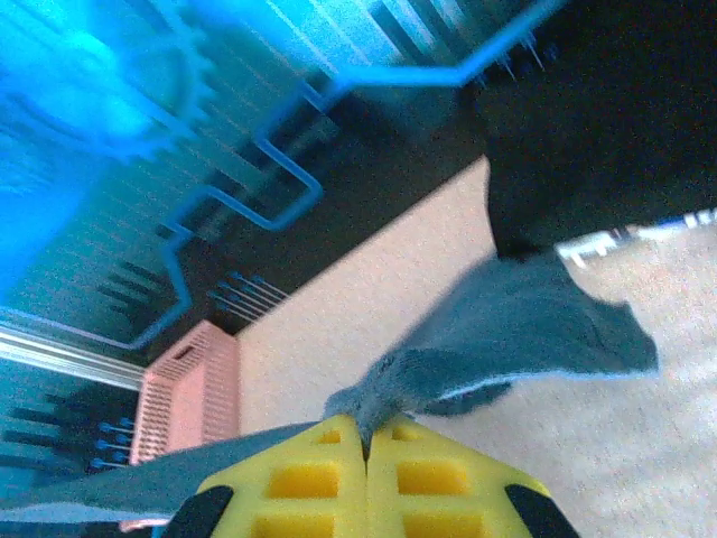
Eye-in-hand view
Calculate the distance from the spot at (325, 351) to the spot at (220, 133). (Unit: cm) Straight line: 38.7 centimeters.
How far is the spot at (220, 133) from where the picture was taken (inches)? The spot at (220, 133) sits about 24.2 inches away.
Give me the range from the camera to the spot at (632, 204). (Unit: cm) About 40.7 centimeters.
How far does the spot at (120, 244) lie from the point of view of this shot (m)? 0.737 meters.
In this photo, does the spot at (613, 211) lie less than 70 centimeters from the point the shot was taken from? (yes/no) Yes
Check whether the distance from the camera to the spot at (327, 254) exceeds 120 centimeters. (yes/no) No
